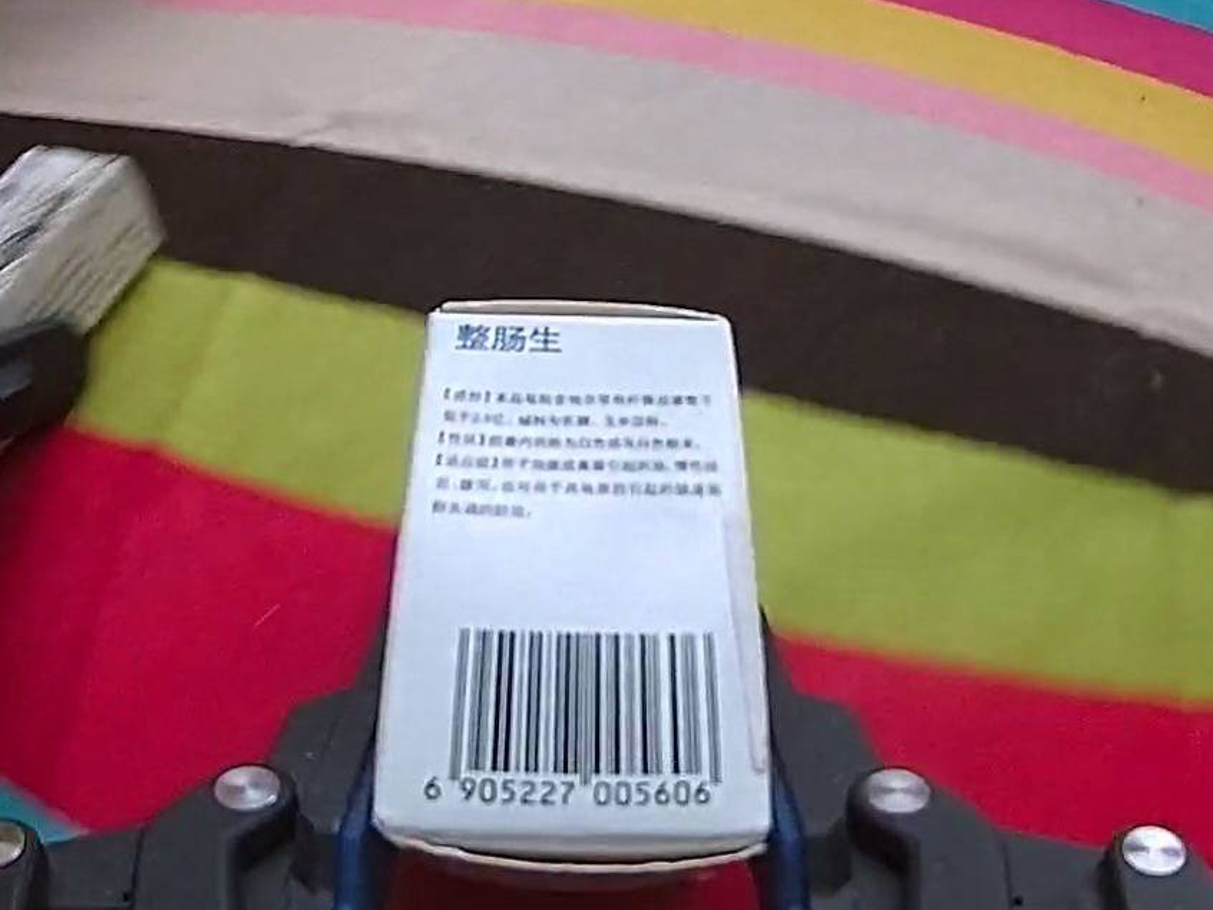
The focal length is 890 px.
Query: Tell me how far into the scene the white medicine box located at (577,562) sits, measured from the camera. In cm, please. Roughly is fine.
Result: 9
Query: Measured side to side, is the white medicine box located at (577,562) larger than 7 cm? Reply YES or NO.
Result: NO
